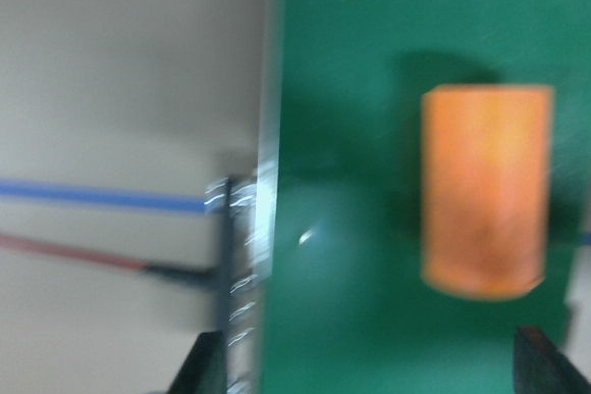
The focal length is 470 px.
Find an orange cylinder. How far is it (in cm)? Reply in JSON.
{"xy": [485, 148], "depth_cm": 20.4}
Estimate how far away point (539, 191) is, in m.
0.215
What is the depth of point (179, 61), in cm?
27.5
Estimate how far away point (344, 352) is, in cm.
23.6
